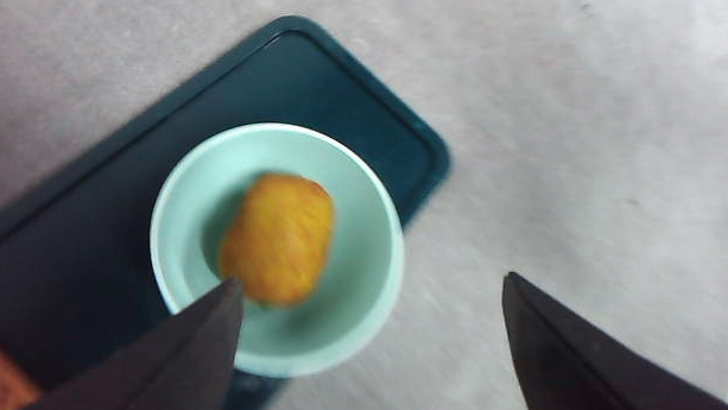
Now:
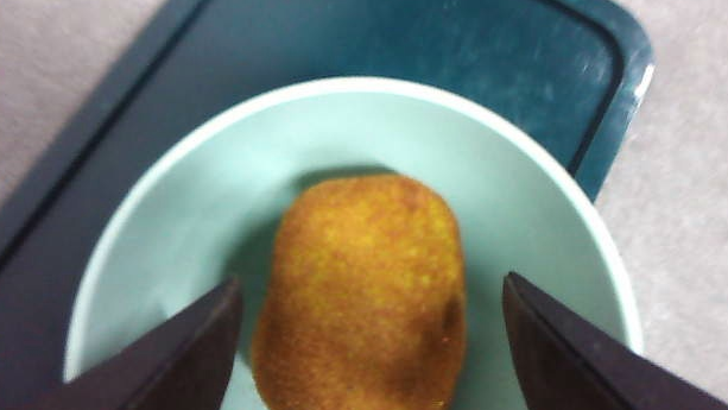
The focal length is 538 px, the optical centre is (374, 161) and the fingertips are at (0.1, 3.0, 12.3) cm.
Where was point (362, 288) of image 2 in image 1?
[287, 220]
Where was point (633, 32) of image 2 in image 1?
[445, 152]
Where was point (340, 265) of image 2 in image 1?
[278, 208]
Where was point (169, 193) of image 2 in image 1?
[202, 163]
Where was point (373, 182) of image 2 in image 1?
[298, 179]
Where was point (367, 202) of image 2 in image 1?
[295, 185]
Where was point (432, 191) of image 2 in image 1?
[326, 192]
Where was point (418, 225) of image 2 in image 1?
[317, 202]
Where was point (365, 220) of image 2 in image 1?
[293, 192]
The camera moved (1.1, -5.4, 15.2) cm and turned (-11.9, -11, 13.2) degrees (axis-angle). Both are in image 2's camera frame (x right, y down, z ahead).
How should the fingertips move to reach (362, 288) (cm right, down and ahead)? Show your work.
In image 1: (287, 220)
Lens distortion: small
Without the rotation = (287, 220) rotated by (11.9, 11, -13.2) degrees = (393, 115)
Parallax in y = 115 - 288 = -173 px
Pixels from centre = 115 - 161 = -46 px
Depth = (focal length * move down - pixels from centre * move ahead) / parallax = (538 * (-5.4) - (-46) * 15.2) / (-173) = (-2905.2 - (-699.2)) / (-173) = -2206 / (-173) = 12.8 cm
Right of the camera = (x - centre x) * depth / focal length = (362 - 374) * 12.8 / 538 = -0.3 cm
Down from the camera = (y - centre y) * depth / focal length = (288 - 161) * 12.8 / 538 = 3.0 cm
From the fingertips = (right, down, depth) - fingertips = (-0.3, 3.0, 12.8) - (0.1, 3.0, 12.3) = (-0.4, 0.0, 0.5) cm
Is that point where the fingertips would close? yes
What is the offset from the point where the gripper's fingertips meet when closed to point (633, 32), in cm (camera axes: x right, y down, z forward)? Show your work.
In image 1: (445, 152)
Lens distortion: small
Without the rotation = (445, 152) rotated by (11.9, 11, -13.2) degrees = (540, 6)
Parallax in x = 540 - 633 = -93 px
Pixels from centre = 540 - 374 = 166 px
Depth = (focal length * move right - pixels from centre * move ahead) / parallax = (538 * 1.1 - 166 * 15.2) / (-93) = (591.8 - 2523.2) / (-93) = -1931.4 / (-93) = 20.8 cm
Right of the camera = (x - centre x) * depth / focal length = (633 - 374) * 20.8 / 538 = 10.0 cm
Down from the camera = (y - centre y) * depth / focal length = (32 - 161) * 20.8 / 538 = -5.0 cm
From the fingertips = (right, down, depth) - fingertips = (10.0, -5.0, 20.8) - (0.1, 3.0, 12.3) = (9.9, -8.0, 8.5) cm
Is that point where the fingertips would close? no
